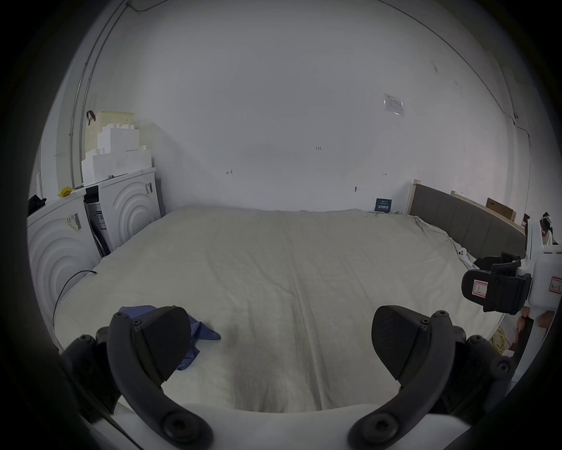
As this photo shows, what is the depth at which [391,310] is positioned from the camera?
0.216 feet

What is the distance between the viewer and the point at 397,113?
98.3cm

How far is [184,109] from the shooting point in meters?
0.93

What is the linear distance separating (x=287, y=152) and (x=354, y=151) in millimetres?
526

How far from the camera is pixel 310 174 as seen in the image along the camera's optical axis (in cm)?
118.7

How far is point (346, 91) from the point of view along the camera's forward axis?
0.93 metres

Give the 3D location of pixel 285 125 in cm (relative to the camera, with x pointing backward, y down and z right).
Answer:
(-104.2, -71.1, 3.0)

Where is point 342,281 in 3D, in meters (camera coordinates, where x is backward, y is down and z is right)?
(-0.509, 0.188, 0.205)

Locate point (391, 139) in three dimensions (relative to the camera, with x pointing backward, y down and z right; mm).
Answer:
(-1077, -726, 923)

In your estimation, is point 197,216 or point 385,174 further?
point 385,174

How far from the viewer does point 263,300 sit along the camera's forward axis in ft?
1.42

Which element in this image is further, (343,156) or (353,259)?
(343,156)

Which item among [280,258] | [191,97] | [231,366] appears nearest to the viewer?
[231,366]

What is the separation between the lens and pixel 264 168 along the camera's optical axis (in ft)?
3.80

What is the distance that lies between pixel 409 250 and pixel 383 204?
74.2 centimetres

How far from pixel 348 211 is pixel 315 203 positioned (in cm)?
26.1

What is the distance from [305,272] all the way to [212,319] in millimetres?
333

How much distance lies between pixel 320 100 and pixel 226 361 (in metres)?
1.45

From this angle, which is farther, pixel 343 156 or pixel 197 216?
pixel 343 156

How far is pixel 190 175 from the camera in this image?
1143 mm

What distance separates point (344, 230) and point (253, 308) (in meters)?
0.68

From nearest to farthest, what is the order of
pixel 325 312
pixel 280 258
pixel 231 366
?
1. pixel 231 366
2. pixel 325 312
3. pixel 280 258

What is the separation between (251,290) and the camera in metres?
0.47
